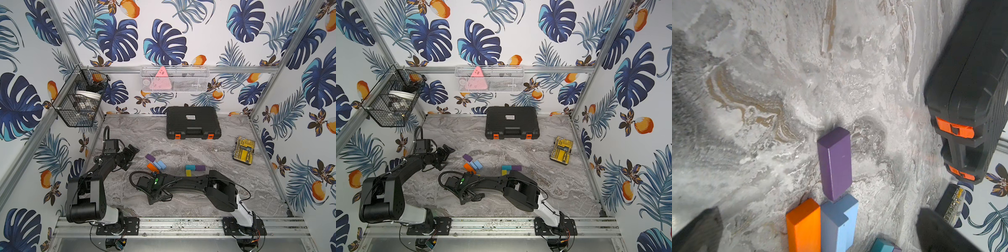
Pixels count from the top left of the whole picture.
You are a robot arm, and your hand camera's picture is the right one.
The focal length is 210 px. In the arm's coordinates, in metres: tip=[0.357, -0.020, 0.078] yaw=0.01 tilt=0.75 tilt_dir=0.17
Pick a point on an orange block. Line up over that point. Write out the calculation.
Orange block: pixel (805, 246)
Where the gripper would land: (751, 156)
Gap right in the picture ≈ 0.031 m
Gap up in the picture ≈ -0.094 m
Picture right, in the arm's axes = (cos(yaw), sin(yaw)) = (cos(0.01), sin(0.01)) = (1.000, 0.010)
Picture up, in the arm's axes = (-sin(yaw), cos(yaw)) = (-0.010, 1.000)
Move = gap right · picture right + gap up · picture up = 0.031 · (1.000, 0.010) + (-0.094) · (-0.010, 1.000) = (0.032, -0.094) m
Target = tip + move = (0.357, -0.020) + (0.032, -0.094) = (0.389, -0.114) m
Length of the move = √(0.032² + (-0.094)²) = 0.099 m
Lined up before moving (within 0.02 m)? 0.099 ≥ 0.02, so no
